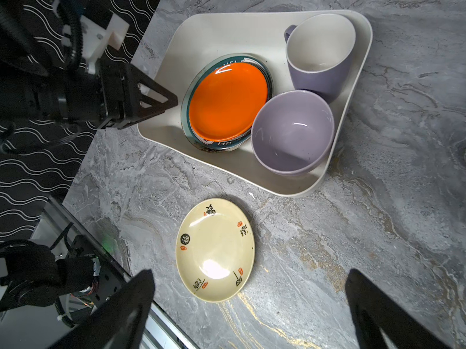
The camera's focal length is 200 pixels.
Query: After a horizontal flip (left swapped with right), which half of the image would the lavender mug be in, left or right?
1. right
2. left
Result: 2. left
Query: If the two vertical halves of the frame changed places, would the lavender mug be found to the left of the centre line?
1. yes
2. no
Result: 1. yes
